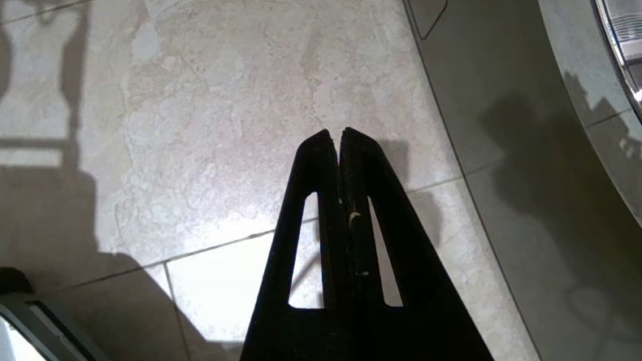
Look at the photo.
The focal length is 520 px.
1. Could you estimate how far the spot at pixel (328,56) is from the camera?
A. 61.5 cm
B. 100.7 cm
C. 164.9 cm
A. 61.5 cm
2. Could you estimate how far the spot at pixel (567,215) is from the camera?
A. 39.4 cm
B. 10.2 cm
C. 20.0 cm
A. 39.4 cm
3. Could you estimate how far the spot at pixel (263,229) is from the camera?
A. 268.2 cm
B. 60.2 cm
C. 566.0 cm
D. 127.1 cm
B. 60.2 cm
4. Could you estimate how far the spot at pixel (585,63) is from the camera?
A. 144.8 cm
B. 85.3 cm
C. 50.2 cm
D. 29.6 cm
D. 29.6 cm
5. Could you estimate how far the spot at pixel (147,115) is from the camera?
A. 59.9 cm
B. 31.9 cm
A. 59.9 cm
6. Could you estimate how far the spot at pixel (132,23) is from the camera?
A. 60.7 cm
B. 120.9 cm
A. 60.7 cm
